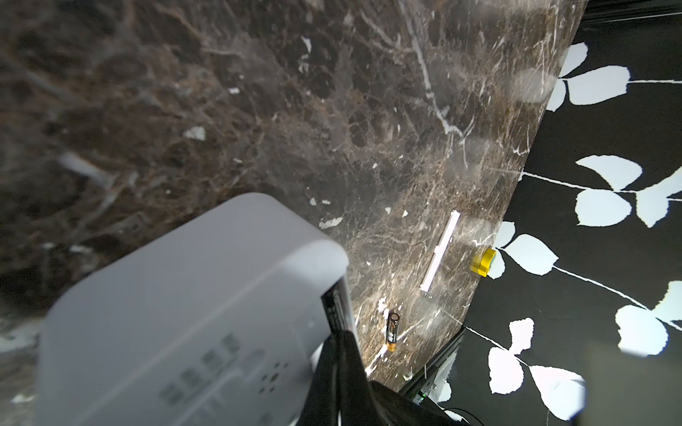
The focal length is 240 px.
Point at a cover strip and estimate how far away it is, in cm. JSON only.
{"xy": [440, 254], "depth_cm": 28.7}
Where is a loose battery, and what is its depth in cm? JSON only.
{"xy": [393, 332], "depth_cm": 24.0}
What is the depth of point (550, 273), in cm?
53.4
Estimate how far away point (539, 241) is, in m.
0.55
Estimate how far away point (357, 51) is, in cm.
11.3
